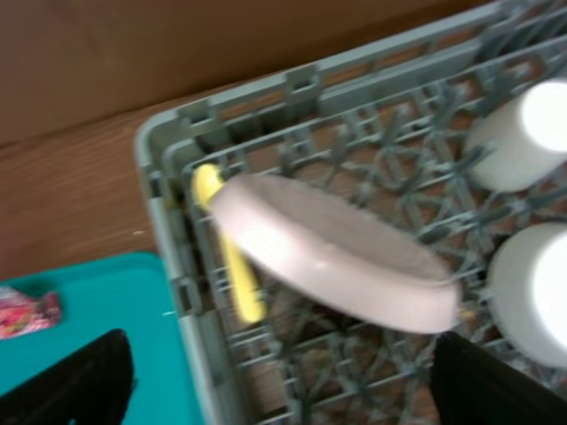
* **front-most of pixel (x=150, y=58), pixel (x=123, y=342):** pixel (x=123, y=342)
* **pixel (x=80, y=33) to pixel (x=123, y=342) straight line:** 31cm
* **pixel (x=274, y=79) camera depth:** 32cm
* **Distance (pixel (x=404, y=139), pixel (x=274, y=79)):** 15cm
* **estimated 3D distance, pixel (x=418, y=387) to pixel (x=229, y=348):** 17cm
* **range to pixel (x=80, y=33):** 31cm
* **pixel (x=418, y=387) depth (from camera):** 34cm
